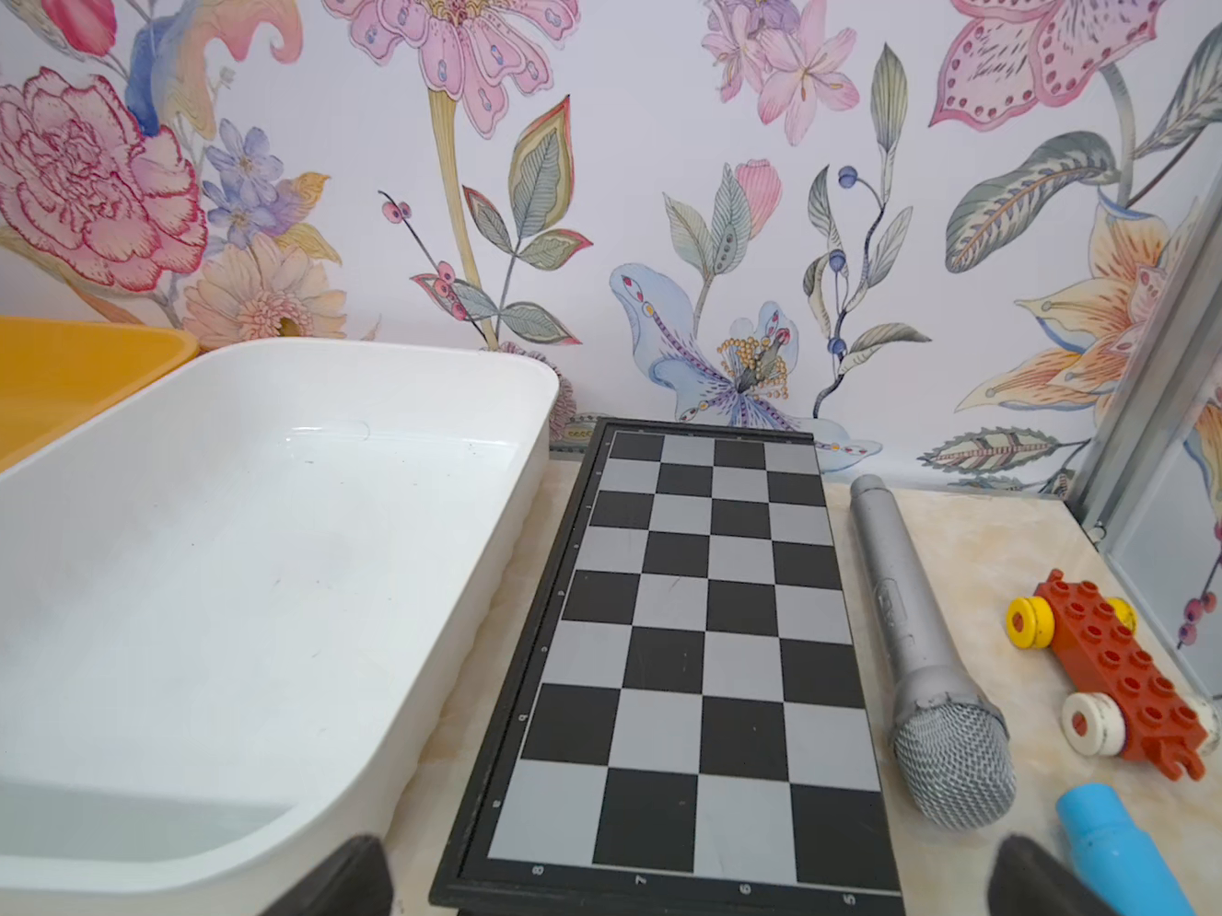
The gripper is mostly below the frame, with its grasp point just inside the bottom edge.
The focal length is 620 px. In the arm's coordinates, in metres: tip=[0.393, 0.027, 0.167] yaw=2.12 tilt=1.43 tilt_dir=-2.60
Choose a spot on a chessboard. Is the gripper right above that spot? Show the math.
Chessboard: at (689, 650)
Where the gripper would land: below the picture
Gap right in the picture ≈ 0.002 m
Gap up in the picture ≈ 0.161 m
Picture right, in the arm's axes = (cos(yaw), sin(yaw)) = (cos(2.12), sin(2.12)) = (-0.522, 0.853)
Picture up, in the arm's axes = (-sin(yaw), cos(yaw)) = (-0.853, -0.522)
Move = gap right * picture right + gap up * picture up = 0.002 * (-0.522, 0.853) + 0.161 * (-0.853, -0.522) = (-0.138, -0.082) m
New position = tip + move = (0.393, 0.027) + (-0.138, -0.082) = (0.255, -0.055) m
Distance to move = sqrt((-0.138)^2 + (-0.082)^2) = 0.161 m
Lined up (within 0.02 m)? 0.161 >= 0.02, so no
